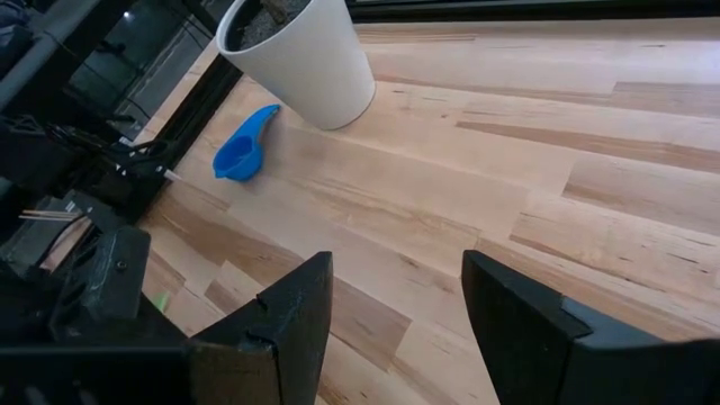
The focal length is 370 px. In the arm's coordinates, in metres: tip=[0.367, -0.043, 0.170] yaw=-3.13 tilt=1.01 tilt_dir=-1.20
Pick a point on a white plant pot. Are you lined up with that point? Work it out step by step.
White plant pot: at (308, 63)
Where the gripper would land if lowered straight down: (512, 356)
Error right in the image ≈ -0.115 m
Error up in the image ≈ 0.247 m
Image right, in the arm's axes = (cos(yaw), sin(yaw)) = (cos(-3.13), sin(-3.13)) = (-1.000, -0.012)
Image up, in the arm's axes = (-sin(yaw), cos(yaw)) = (0.012, -1.000)
Move = error right × image right + error up × image up = -0.115 × (-1.000, -0.012) + 0.247 × (0.012, -1.000) = (0.118, -0.246) m
New position = tip + move = (0.367, -0.043) + (0.118, -0.246) = (0.485, -0.289) m
Distance to move = √(0.118² + (-0.246)²) = 0.273 m
Lined up (within 0.02 m)? 0.273 ≥ 0.02, so no
